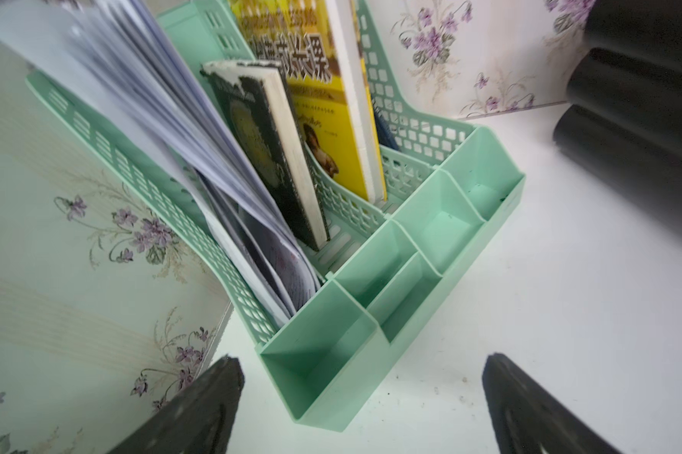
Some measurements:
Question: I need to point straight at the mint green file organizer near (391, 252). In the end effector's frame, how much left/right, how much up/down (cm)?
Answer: right 3.0 cm / down 6.3 cm

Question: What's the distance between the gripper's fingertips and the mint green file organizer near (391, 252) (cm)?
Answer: about 18.2 cm

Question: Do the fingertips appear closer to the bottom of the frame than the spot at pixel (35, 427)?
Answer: no

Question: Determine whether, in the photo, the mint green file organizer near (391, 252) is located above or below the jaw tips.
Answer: above

